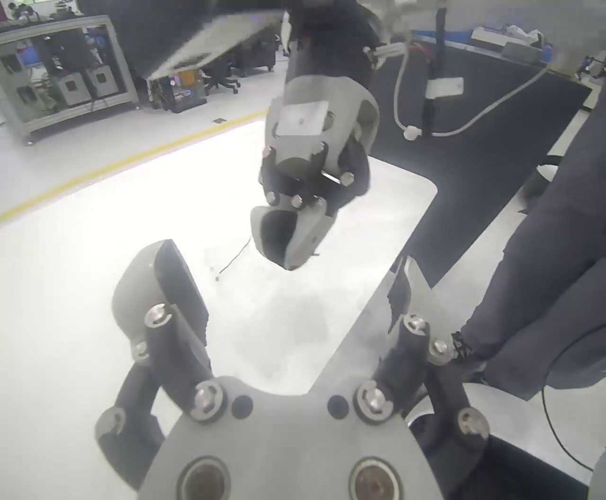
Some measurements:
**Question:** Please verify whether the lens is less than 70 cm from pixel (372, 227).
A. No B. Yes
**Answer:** B

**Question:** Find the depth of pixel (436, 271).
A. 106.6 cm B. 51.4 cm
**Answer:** A

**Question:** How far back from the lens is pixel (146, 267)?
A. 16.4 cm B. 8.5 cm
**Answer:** B

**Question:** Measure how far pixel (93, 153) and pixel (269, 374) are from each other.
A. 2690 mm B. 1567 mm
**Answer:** A

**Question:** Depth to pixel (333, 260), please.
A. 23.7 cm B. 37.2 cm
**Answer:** B

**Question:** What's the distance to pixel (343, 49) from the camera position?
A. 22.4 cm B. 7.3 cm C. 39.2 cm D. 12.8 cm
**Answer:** D

